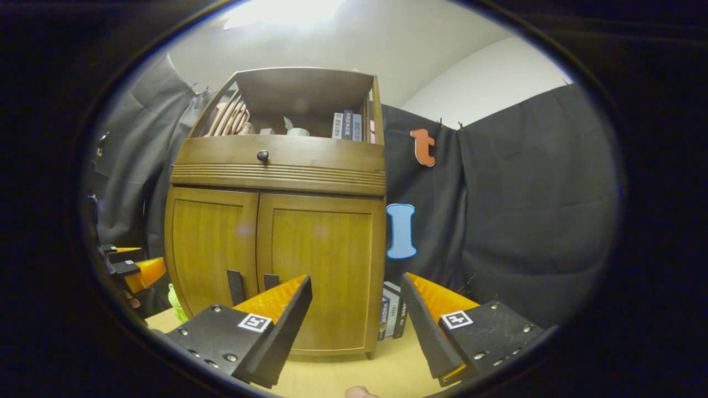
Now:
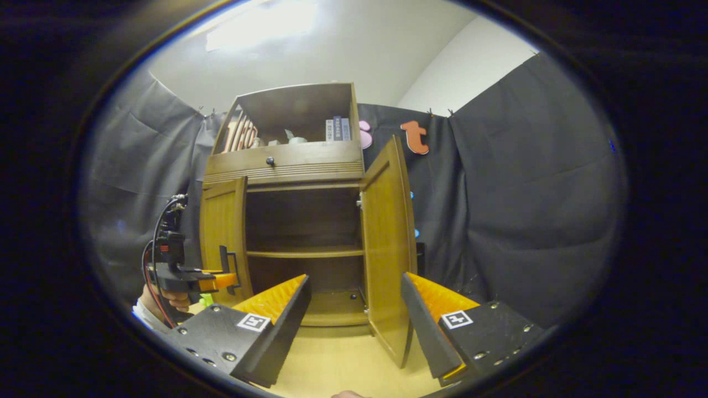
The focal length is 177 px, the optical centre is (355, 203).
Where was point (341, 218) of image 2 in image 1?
hidden
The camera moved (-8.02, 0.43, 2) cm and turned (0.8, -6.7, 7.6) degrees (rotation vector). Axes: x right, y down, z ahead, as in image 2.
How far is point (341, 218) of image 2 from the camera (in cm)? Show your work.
Match in image 1: hidden, so can't triangulate
Depth ≈ 82.0 cm
